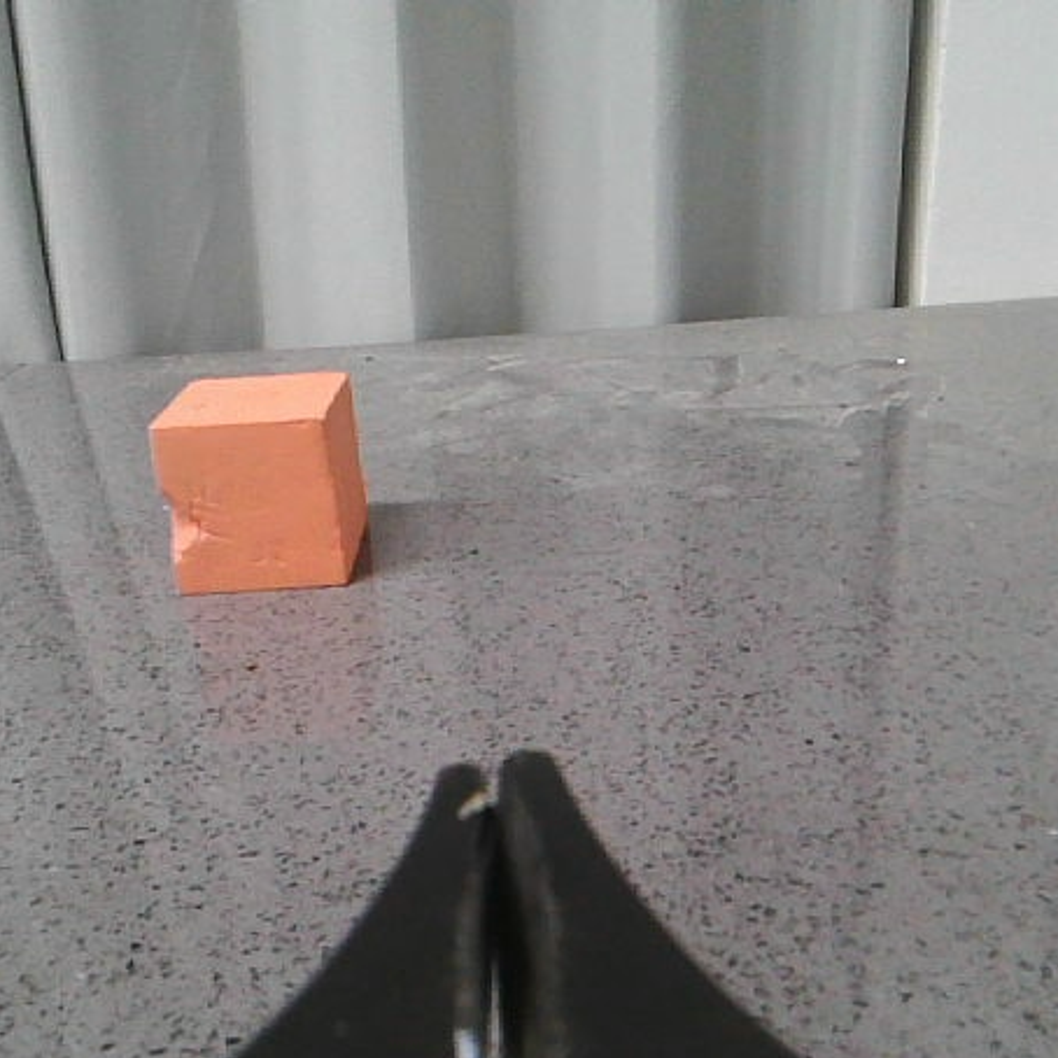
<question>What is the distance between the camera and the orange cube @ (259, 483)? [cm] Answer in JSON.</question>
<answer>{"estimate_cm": 38.5}</answer>
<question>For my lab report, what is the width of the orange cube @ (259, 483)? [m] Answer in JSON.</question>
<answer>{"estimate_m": 0.074}</answer>
